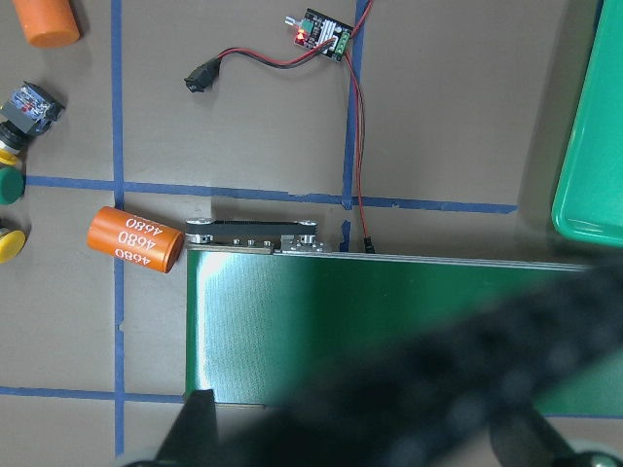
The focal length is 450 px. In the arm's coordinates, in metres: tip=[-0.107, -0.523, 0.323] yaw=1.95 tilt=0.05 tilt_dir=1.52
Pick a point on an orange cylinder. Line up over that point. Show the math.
Orange cylinder: at (139, 240)
Where the gripper would land: (316, 259)
Error right in the image ≈ -0.171 m
Error up in the image ≈ 0.017 m
Image right, in the arm's axes = (cos(yaw), sin(yaw)) = (cos(1.95), sin(1.95)) = (-0.370, 0.929)
Image up, in the arm's axes = (-sin(yaw), cos(yaw)) = (-0.929, -0.370)
Move = error right × image right + error up × image up = -0.171 × (-0.370, 0.929) + 0.017 × (-0.929, -0.370) = (0.047, -0.165) m
New position = tip + move = (-0.107, -0.523) + (0.047, -0.165) = (-0.060, -0.688) m
Distance to move = √(0.047² + (-0.165)²) = 0.172 m
Already lined up (within 0.02 m)? 0.172 ≥ 0.02, so no
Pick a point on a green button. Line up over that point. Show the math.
Green button: at (12, 180)
Where the gripper would land: (316, 259)
Error right in the image ≈ -0.302 m
Error up in the image ≈ 0.079 m
Image right, in the arm's axes = (cos(yaw), sin(yaw)) = (cos(1.95), sin(1.95)) = (-0.370, 0.929)
Image up, in the arm's axes = (-sin(yaw), cos(yaw)) = (-0.929, -0.370)
Move = error right × image right + error up × image up = -0.302 × (-0.370, 0.929) + 0.079 × (-0.929, -0.370) = (0.038, -0.310) m
New position = tip + move = (-0.107, -0.523) + (0.038, -0.310) = (-0.069, -0.833) m
Distance to move = √(0.038² + (-0.310)²) = 0.312 m
Already lined up (within 0.02 m)? 0.312 ≥ 0.02, so no
